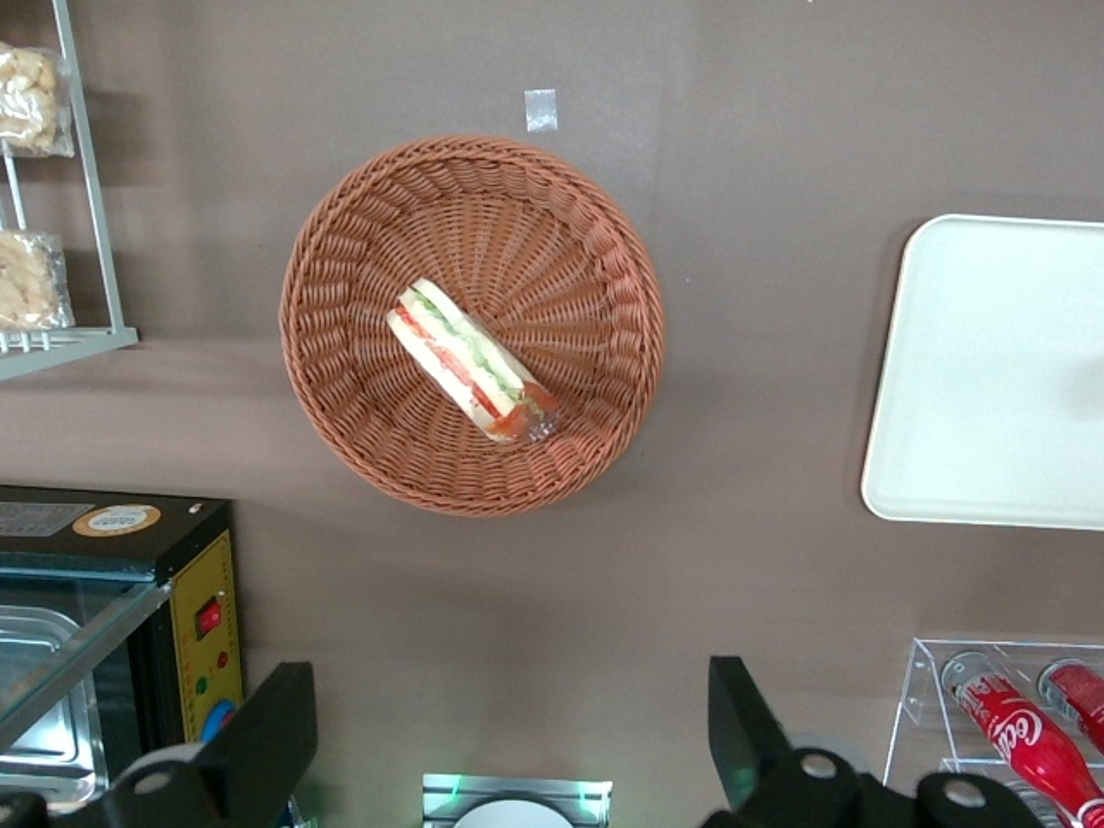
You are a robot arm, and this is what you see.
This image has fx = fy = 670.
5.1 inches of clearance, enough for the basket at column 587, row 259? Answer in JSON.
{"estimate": false}
